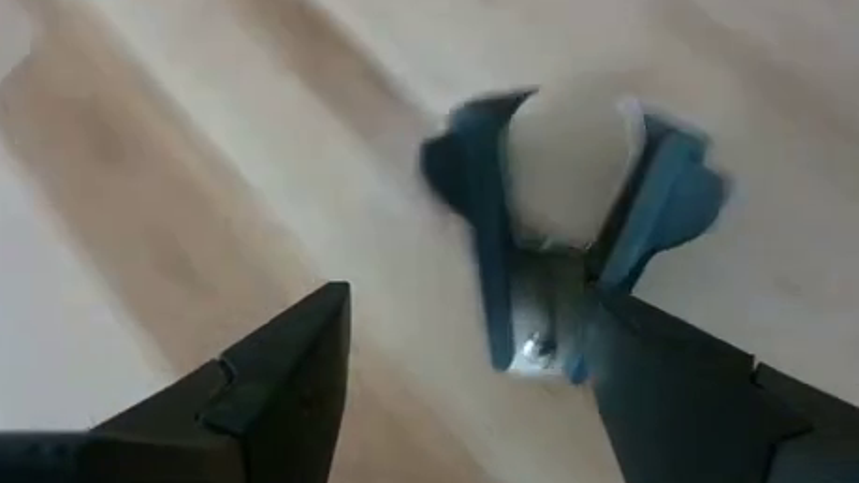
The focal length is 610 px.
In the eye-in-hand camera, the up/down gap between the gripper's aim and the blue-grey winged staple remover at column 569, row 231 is 0.8 cm up.
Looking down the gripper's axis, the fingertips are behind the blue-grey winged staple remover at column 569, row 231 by 2.4 cm.
